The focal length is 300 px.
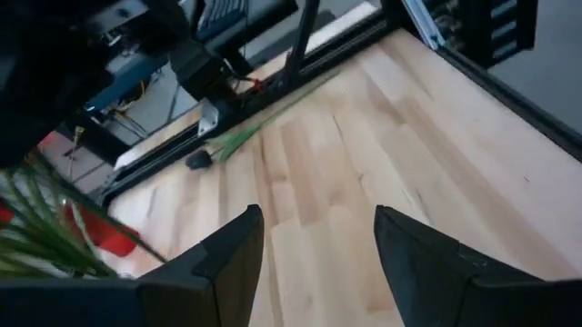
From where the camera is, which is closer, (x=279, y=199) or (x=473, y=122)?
(x=473, y=122)

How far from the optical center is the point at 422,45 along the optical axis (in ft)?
1.545

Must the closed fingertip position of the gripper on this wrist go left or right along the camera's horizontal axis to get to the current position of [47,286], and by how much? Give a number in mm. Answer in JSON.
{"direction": "left", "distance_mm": 40}

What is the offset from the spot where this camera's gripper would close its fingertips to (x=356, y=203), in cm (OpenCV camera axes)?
(6.5, 2.6, 24.5)

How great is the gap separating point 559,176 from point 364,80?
0.300m

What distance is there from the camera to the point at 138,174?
0.664 meters

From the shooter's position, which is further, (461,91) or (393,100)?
(393,100)

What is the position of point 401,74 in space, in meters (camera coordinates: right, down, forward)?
(0.167, -0.143, 0.455)

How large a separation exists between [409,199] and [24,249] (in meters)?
0.337

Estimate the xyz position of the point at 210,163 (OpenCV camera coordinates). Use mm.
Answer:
(-157, -6, 558)

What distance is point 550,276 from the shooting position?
22.6 centimetres

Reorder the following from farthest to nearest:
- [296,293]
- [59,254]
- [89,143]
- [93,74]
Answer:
[89,143], [296,293], [59,254], [93,74]

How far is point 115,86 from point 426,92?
2.847ft

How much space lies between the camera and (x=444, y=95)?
1.277ft

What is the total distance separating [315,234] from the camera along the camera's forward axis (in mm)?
356

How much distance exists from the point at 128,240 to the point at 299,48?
456mm

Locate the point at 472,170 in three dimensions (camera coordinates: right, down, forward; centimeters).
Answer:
(18.9, 0.4, 30.9)

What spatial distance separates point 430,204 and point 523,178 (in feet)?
0.284

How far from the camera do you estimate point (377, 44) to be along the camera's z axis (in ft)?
1.751

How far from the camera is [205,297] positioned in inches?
2.10

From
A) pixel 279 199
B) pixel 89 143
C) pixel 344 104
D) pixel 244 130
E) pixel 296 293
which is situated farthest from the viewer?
pixel 89 143

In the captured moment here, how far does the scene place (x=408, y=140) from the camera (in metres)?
0.373

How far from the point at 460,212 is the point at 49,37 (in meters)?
0.347

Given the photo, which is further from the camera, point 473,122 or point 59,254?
point 473,122

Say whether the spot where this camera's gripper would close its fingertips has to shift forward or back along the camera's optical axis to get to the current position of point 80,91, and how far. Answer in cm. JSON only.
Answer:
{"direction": "forward", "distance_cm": 7.0}

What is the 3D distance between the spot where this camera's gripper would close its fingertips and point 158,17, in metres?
0.148

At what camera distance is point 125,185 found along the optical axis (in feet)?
2.212
